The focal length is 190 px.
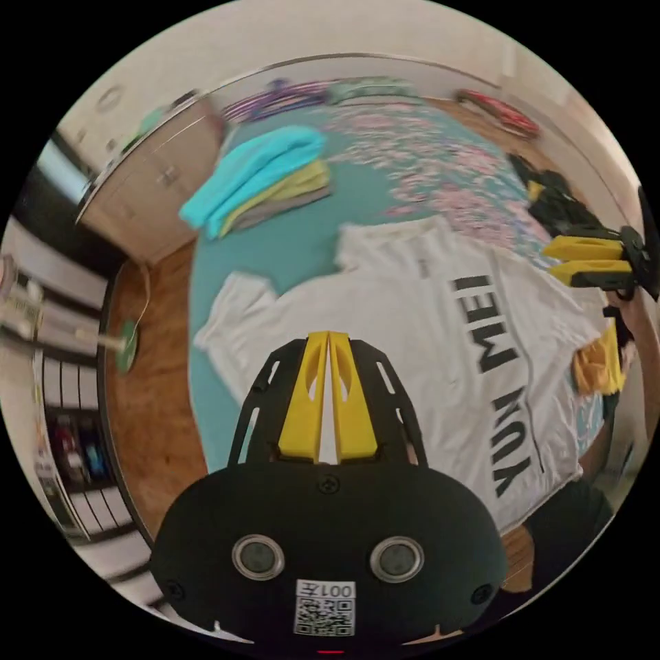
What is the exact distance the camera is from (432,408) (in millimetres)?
290

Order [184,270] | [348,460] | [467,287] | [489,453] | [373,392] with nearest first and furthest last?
[348,460] → [373,392] → [489,453] → [467,287] → [184,270]

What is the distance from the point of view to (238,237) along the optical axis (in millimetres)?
444

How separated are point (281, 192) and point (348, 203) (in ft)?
0.565

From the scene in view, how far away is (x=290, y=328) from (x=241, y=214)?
33.1cm

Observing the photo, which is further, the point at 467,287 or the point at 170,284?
the point at 170,284

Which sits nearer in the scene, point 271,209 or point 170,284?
point 271,209

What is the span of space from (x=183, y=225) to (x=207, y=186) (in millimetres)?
1321

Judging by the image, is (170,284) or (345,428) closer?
(345,428)

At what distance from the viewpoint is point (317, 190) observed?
423 millimetres

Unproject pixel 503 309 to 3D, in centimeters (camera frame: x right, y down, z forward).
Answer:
(35.8, -5.5, 31.0)

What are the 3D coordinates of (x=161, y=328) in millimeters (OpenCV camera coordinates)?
(-1349, -57, 1159)

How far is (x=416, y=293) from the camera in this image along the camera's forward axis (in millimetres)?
340

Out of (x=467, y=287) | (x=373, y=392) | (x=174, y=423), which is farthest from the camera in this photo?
(x=174, y=423)

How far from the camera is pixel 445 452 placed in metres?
0.262

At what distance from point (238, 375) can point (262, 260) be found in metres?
0.261

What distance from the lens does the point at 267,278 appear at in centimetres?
39.6

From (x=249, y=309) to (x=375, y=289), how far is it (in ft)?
0.823

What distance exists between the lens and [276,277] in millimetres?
393

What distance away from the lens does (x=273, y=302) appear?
363 mm

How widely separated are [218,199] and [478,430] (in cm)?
71.3

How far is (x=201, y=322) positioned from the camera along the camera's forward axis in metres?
0.395

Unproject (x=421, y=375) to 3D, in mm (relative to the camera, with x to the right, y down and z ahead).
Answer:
(150, 68, 306)
